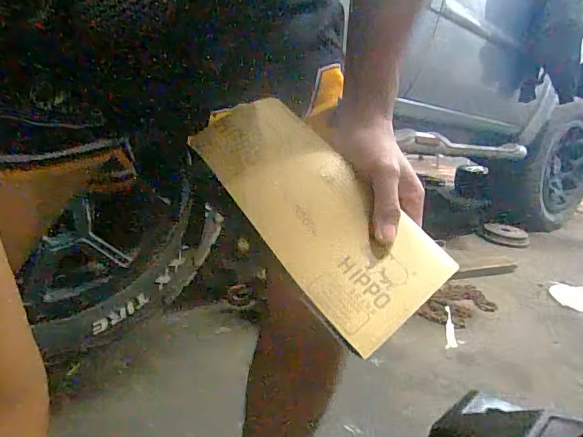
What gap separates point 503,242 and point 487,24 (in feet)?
3.152

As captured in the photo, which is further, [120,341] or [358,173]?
[120,341]

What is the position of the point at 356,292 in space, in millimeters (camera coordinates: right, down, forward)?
(52, 60, 361)

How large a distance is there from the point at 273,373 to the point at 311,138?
35.9 cm

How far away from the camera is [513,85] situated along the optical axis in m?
1.873

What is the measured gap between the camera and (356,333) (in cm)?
34.0

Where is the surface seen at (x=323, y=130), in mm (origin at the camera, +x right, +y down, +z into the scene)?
(33, -90, 463)

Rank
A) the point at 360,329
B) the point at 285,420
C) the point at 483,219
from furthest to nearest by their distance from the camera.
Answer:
the point at 483,219
the point at 285,420
the point at 360,329

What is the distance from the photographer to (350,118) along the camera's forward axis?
1.427ft

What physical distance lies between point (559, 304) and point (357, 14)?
1.591 meters

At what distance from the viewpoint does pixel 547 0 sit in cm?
172.5

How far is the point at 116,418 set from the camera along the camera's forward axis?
0.802m

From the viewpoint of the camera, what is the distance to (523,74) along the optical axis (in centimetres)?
183.5

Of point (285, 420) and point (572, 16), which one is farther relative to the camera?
point (572, 16)

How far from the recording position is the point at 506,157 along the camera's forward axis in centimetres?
216.9

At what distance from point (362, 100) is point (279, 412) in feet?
1.375

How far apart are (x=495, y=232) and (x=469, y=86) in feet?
2.336

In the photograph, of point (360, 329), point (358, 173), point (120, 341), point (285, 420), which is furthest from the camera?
point (120, 341)

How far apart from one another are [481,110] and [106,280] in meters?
1.651

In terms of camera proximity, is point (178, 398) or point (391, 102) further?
point (178, 398)

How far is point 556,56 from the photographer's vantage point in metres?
1.778

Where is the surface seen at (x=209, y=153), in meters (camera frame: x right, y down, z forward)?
(-0.066, -0.053, 0.367)

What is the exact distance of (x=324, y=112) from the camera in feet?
1.545
